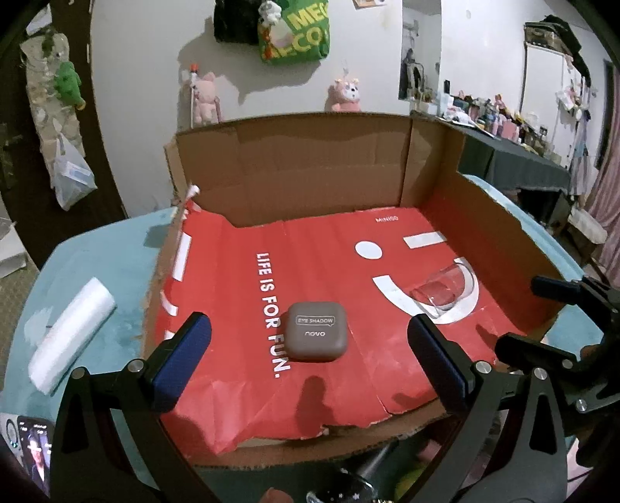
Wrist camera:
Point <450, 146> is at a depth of 271 millimeters.
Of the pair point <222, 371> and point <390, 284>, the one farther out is point <390, 284>.
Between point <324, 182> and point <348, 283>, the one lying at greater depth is point <324, 182>.
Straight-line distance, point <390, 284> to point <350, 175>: 144 millimeters.
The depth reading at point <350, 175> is 288 millimeters.
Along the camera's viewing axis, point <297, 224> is 303 millimeters out.
